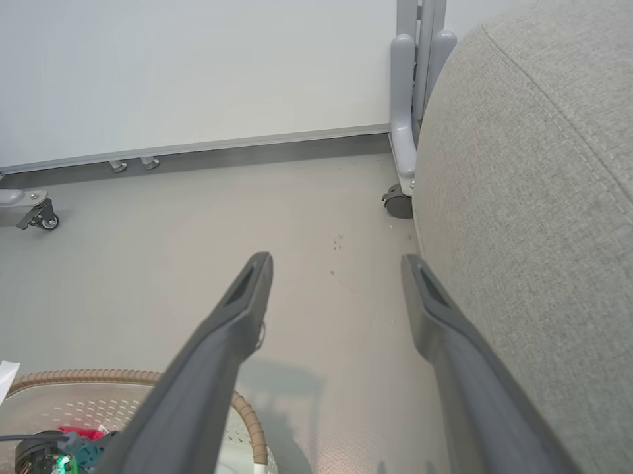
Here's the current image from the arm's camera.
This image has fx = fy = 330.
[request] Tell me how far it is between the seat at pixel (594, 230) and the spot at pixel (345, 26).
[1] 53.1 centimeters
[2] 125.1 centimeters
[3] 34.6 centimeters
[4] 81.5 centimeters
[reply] 1
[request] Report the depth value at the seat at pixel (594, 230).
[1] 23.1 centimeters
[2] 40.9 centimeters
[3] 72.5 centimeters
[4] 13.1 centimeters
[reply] 4
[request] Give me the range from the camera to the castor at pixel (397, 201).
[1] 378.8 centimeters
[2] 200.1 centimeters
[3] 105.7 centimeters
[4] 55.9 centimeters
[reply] 4
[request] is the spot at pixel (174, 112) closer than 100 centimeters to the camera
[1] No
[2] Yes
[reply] 2
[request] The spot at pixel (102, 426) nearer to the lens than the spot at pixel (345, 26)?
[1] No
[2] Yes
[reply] 2
